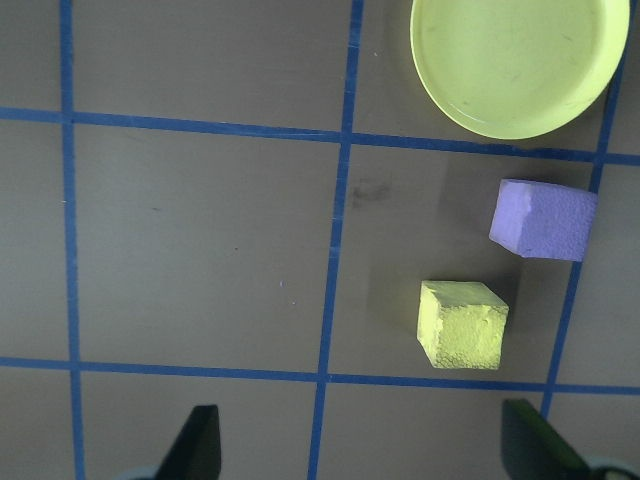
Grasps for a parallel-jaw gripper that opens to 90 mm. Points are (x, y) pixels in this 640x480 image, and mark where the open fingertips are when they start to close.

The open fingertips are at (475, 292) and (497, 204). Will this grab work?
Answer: No

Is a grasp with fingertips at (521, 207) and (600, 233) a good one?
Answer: No

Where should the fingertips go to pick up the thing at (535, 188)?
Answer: [[531, 261], [543, 170]]

